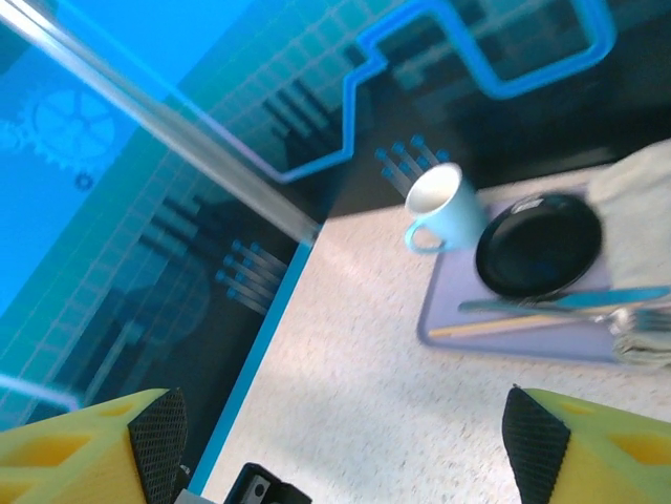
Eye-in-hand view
Prompt: With y measured downward from the top of the image, whose center has the higher y number, the pale blue mug at (x=446, y=207) or the wooden stick at (x=503, y=326)?
Response: the wooden stick

Prompt: Which way do you tap the blue utensil at (x=566, y=302), left or right in this view, to open the gap between it and the pale blue mug at (x=446, y=207)?
Response: right

Prompt: Suppose the gripper grabbed at its current spot and missed the pale blue mug at (x=446, y=207); from the camera's view, was the pale blue mug at (x=446, y=207) to the left or right of the miss?
Response: right

Prompt: With image rows numbered from the top starting at zero, is the row number of the blue utensil at (x=566, y=302) larger than that of the pale blue mug at (x=446, y=207)?
Response: yes

